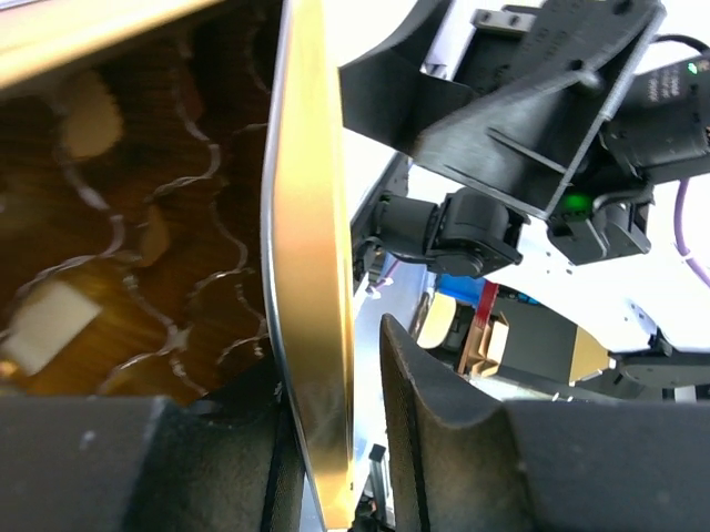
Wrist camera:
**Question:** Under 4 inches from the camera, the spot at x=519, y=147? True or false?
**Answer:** false

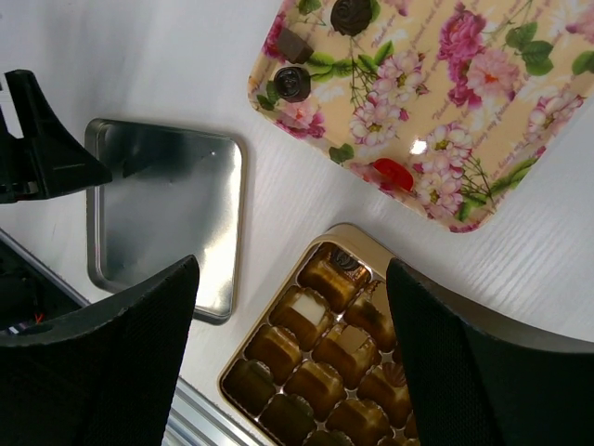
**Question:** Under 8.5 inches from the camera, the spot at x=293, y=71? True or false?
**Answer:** false

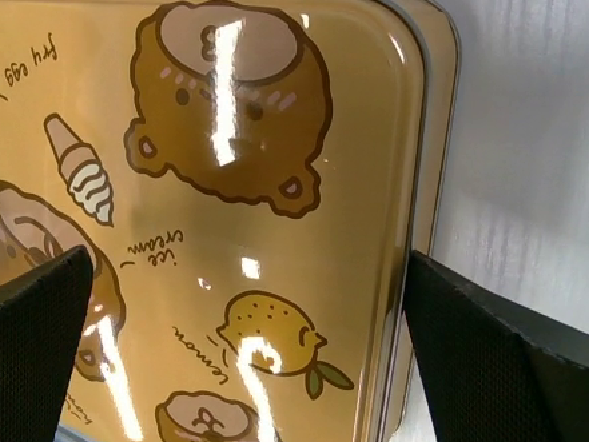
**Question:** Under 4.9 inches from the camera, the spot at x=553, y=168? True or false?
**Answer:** false

